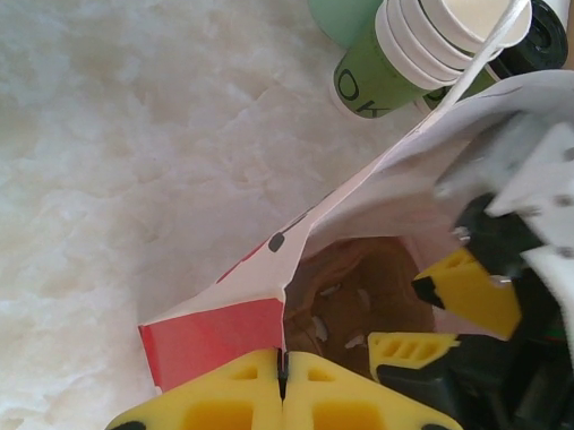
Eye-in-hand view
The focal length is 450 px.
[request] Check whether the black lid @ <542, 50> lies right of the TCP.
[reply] yes
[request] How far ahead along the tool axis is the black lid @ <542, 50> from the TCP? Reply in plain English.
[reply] In the pointing direction, the distance still to close between the jaws and the black lid @ <542, 50> is 31.4 cm.
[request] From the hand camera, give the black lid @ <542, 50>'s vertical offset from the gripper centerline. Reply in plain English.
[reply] Looking through the wrist camera, the vertical separation between the gripper's forward line and the black lid @ <542, 50> is 3.3 cm up.
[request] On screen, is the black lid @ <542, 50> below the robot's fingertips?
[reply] No.
